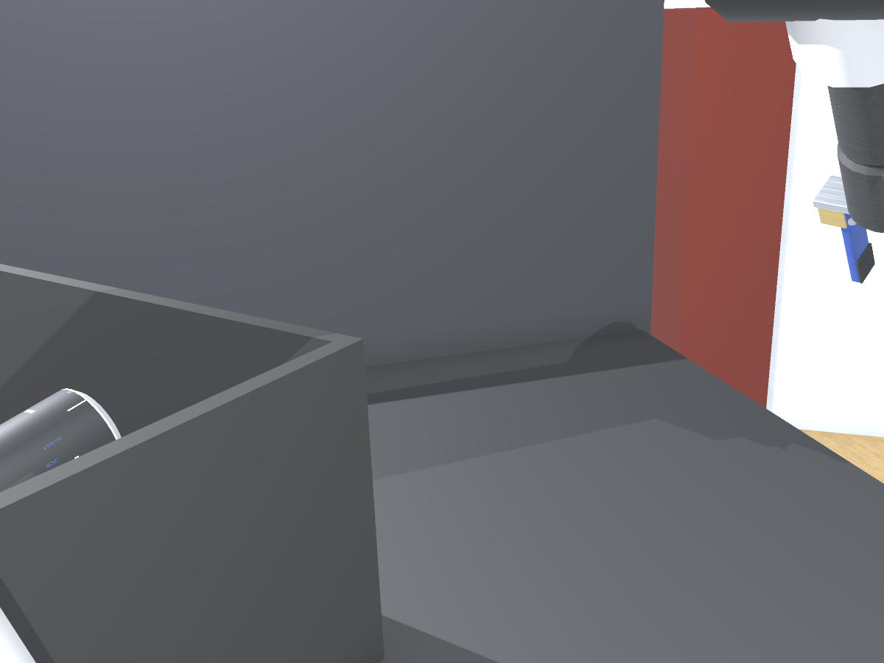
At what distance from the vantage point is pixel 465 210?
1.073m

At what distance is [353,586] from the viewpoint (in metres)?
0.558

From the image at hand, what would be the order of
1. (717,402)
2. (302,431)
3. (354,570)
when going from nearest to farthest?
(302,431) < (354,570) < (717,402)

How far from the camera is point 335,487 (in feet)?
1.732

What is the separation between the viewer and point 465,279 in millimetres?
1100

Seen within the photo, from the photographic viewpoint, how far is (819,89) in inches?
98.65

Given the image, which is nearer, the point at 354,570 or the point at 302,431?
the point at 302,431

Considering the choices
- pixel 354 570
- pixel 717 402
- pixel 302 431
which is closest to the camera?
pixel 302 431

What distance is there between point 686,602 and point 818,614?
0.284ft

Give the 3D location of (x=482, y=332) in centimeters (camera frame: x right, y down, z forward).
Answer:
(4.9, 0.1, 112.7)

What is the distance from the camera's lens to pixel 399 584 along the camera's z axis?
0.676 m

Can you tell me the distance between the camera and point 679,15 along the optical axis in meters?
2.424

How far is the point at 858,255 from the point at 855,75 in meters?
0.178

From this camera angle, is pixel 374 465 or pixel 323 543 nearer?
pixel 323 543

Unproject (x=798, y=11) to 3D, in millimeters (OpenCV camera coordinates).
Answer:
(158, -141, 409)

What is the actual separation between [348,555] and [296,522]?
2.31 inches

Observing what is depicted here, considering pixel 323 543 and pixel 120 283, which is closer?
pixel 323 543

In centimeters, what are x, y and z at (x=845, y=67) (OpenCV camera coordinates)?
(18.4, -12.1, 42.3)

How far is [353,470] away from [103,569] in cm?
16.9

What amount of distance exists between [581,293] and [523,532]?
18.60 inches

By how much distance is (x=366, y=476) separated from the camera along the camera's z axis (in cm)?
55.1

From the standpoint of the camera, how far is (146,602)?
0.424 m

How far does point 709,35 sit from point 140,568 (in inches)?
90.34
